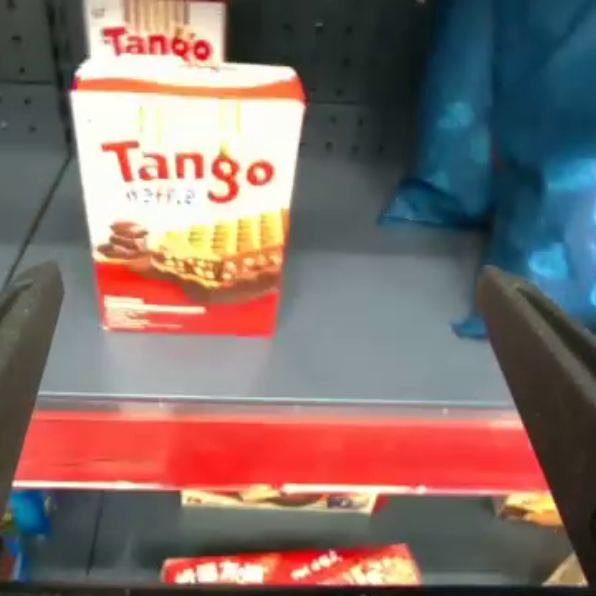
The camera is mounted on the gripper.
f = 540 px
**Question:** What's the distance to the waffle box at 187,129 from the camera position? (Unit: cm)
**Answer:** 25.4 cm

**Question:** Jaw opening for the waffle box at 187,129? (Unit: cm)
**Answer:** 10.6 cm

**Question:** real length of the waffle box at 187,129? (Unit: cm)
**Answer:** 15.1 cm

